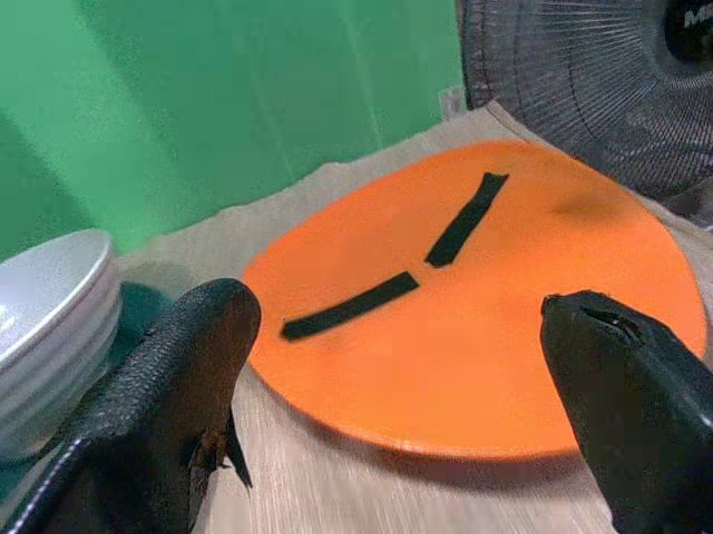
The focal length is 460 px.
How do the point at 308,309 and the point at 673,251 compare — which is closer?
the point at 673,251

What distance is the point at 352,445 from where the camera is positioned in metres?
0.191

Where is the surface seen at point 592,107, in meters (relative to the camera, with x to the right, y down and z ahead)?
(0.241, -0.166, 0.466)

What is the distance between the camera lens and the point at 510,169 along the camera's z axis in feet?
0.964

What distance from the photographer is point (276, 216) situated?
36.0 centimetres

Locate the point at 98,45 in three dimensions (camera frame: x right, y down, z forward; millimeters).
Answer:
(-177, -151, 305)

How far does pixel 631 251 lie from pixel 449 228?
98mm

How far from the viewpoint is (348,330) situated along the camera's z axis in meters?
0.236

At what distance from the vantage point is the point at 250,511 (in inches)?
7.18

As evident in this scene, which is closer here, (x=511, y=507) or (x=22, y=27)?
(x=511, y=507)

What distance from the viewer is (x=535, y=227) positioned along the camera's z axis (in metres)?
0.254

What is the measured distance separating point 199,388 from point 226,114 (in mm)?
317

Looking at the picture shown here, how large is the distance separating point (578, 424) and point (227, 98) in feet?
1.097

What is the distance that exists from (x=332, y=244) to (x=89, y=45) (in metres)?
0.214

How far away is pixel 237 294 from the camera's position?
0.091m

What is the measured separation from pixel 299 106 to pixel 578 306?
1.040 ft

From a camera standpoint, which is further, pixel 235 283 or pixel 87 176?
pixel 87 176

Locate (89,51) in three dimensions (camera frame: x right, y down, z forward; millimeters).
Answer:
(-184, -147, 305)

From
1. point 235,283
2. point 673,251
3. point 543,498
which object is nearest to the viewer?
point 235,283

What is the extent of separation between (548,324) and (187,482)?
0.074 metres

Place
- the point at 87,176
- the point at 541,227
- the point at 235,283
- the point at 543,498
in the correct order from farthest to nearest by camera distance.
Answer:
the point at 87,176, the point at 541,227, the point at 543,498, the point at 235,283

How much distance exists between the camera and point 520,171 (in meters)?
0.290

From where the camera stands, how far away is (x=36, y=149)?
1.075 ft
